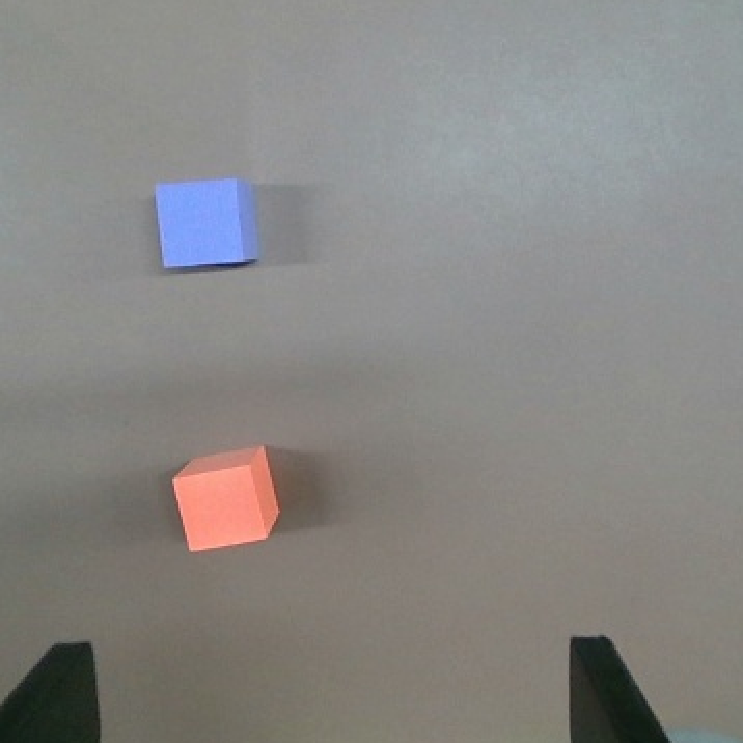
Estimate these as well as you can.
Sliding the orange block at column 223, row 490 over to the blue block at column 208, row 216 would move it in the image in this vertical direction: up.
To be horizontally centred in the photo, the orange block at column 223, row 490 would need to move right.
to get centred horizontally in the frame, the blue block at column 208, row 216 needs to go right.
